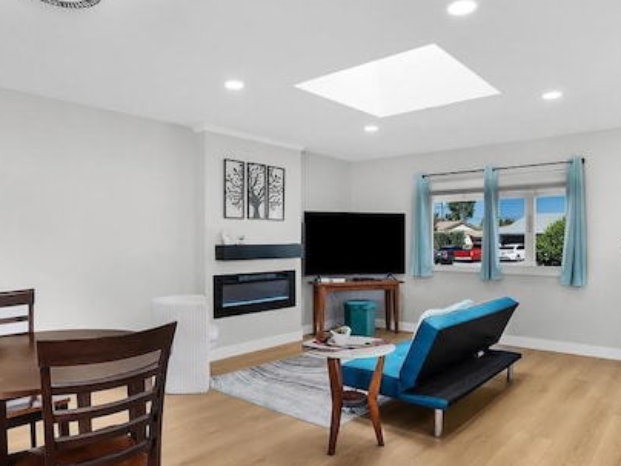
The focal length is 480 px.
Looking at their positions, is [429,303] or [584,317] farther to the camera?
[429,303]

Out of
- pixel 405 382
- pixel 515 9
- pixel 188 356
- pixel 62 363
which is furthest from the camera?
pixel 188 356

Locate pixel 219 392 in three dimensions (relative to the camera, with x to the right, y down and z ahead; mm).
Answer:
(-766, 1342, 3974)

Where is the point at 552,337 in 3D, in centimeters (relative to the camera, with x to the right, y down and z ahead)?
(276, 119, 542)

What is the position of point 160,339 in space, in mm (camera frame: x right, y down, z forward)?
(-536, 381, 1702)

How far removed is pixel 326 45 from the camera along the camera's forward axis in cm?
294

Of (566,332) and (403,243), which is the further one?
(403,243)

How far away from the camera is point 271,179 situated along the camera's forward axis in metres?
5.62

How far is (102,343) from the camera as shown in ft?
5.06

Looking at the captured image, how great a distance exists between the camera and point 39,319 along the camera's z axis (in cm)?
390

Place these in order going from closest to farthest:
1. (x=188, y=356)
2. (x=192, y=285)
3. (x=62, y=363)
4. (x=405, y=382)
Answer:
(x=62, y=363), (x=405, y=382), (x=188, y=356), (x=192, y=285)

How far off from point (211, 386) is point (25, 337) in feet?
6.18

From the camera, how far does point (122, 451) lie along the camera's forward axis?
1.69m

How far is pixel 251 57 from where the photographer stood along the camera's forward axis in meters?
3.14

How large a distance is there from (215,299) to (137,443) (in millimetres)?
3273

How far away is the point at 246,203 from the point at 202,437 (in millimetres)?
2804

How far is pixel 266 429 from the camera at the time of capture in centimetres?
320

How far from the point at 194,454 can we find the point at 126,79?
8.72 ft

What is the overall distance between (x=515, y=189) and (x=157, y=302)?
428cm

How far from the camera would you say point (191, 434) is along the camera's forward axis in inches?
123

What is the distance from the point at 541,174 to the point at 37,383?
541cm

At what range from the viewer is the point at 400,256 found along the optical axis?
21.5 feet

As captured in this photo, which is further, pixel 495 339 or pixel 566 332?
pixel 566 332
